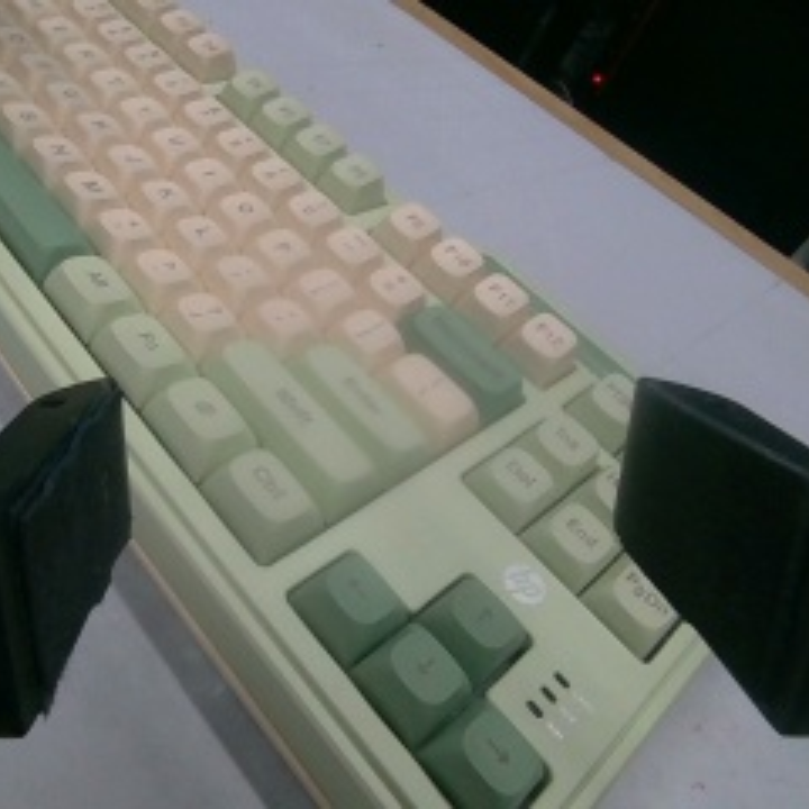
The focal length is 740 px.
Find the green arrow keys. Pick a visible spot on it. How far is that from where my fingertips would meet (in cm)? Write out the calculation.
Where the fingertips would meet: at (373, 447), depth ≈ 11.2 cm
Green arrow keys: at (429, 658), depth ≈ 13.9 cm
Ahead = object depth − fingertip depth = 13.9 − 11.2 = 2.7 cm
Right of the fingertips ≈ 1.3 cm
Down from the fingertips ≈ 4.2 cm
Total distance = √(ahead² + right² + down²) = √(2.7² + 1.3² + 4.2²) = 5.2 cm
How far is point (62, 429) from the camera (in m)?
0.083
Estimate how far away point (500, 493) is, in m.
0.175
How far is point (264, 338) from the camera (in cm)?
18.8
